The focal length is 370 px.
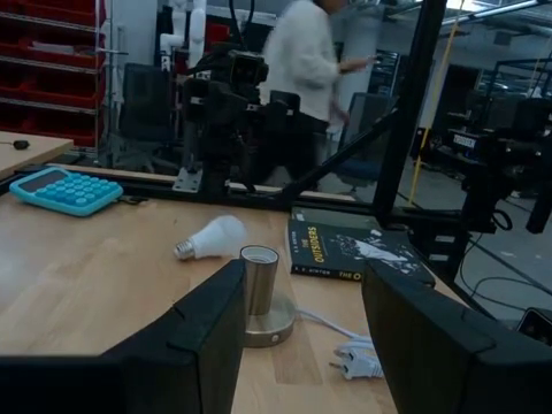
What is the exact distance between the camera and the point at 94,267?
0.45m

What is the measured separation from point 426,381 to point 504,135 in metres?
0.84

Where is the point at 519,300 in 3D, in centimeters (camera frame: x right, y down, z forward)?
(152.0, 58.6, 233.2)

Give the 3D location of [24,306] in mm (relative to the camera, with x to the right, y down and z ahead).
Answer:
(-246, 97, 355)

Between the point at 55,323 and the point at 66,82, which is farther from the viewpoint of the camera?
the point at 66,82

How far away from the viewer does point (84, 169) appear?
76.6 cm

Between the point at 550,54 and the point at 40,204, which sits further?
the point at 550,54

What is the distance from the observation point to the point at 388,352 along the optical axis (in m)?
0.09

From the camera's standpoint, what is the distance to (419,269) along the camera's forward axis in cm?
56.1

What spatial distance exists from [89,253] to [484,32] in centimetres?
511.6

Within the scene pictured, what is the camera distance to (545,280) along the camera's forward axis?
264.9 centimetres

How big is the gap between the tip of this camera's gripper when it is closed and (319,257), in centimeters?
44.3

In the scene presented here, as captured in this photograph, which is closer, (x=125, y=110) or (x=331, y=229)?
(x=331, y=229)

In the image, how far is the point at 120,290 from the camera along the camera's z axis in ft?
1.35

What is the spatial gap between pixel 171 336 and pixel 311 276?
46.7cm

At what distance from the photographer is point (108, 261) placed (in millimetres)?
467

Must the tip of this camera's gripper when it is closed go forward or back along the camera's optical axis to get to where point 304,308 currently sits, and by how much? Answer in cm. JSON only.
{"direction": "forward", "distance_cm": 32.1}

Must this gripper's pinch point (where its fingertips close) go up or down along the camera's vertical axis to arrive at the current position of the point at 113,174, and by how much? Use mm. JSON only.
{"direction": "up", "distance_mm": 88}

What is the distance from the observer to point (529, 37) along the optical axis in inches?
166.95

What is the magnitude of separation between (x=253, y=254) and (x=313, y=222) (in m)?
0.32

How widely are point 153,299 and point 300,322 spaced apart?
0.536ft

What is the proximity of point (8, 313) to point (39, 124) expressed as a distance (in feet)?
8.94

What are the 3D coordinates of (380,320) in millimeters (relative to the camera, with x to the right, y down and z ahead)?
(26, 28, 93)

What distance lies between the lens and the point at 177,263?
1.607 feet

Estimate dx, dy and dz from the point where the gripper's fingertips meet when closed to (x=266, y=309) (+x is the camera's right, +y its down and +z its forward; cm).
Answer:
(-1.9, 8.9, 28.2)

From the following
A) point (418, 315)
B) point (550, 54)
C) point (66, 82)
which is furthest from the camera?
point (550, 54)

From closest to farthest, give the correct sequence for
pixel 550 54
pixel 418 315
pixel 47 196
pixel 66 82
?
pixel 418 315 < pixel 47 196 < pixel 66 82 < pixel 550 54
